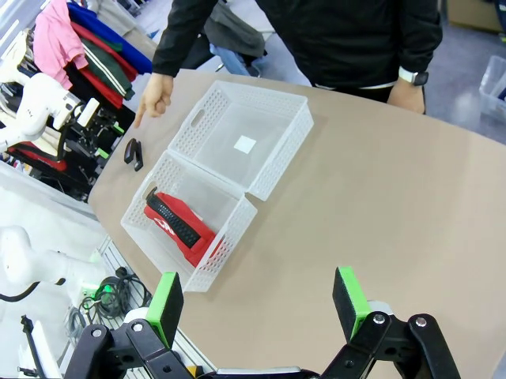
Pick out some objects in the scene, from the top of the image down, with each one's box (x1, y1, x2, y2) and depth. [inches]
1. pink garment: [33, 0, 88, 89], 49.2 in
2. blue garment: [68, 3, 152, 74], 54.0 in
3. blue garment: [210, 43, 264, 77], 80.8 in
4. black wristwatch: [398, 67, 429, 86], 19.6 in
5. white plastic basket: [168, 81, 314, 201], 25.6 in
6. clear plastic bin: [121, 81, 314, 291], 26.0 in
7. white plastic basket: [121, 152, 257, 292], 23.3 in
8. red pouch: [144, 188, 216, 268], 19.5 in

